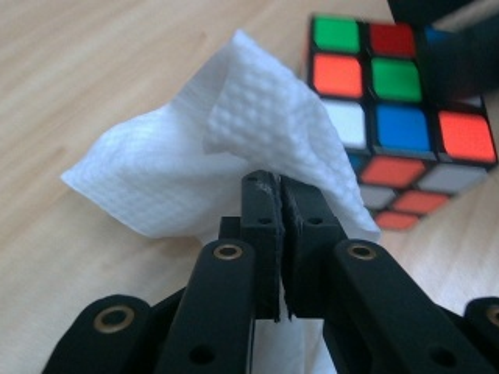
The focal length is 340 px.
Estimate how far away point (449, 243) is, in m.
0.143
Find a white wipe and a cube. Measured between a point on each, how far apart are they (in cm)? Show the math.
White wipe: at (211, 156), depth: about 9.0 cm
Cube: at (398, 131), depth: about 9.8 cm
Difference across the image: about 5.4 cm
Depth difference = 9.8 - 9.0 = 0.8 cm
Distance = sqrt(difference across the image^2 + depth difference^2) = sqrt(5.4^2 + 0.8^2) = 5.5 cm
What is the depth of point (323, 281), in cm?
6.7
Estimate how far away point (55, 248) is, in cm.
13.8
